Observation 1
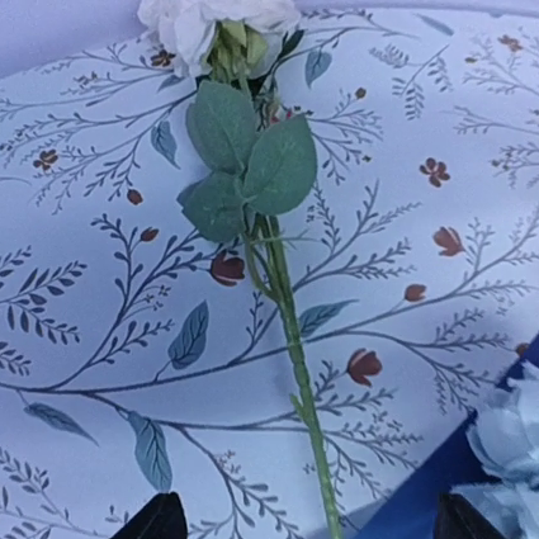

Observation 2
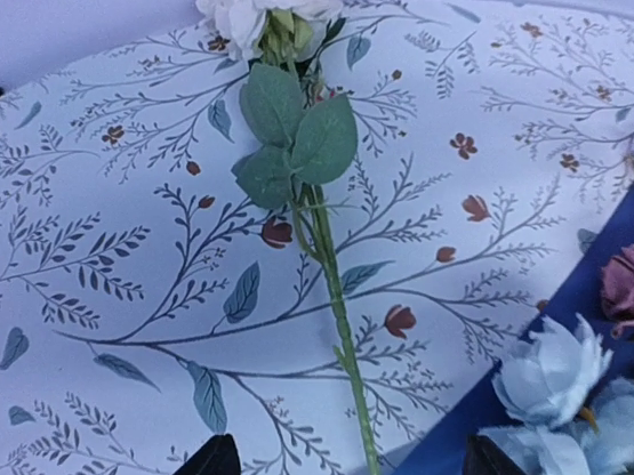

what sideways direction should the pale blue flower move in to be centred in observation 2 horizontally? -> left
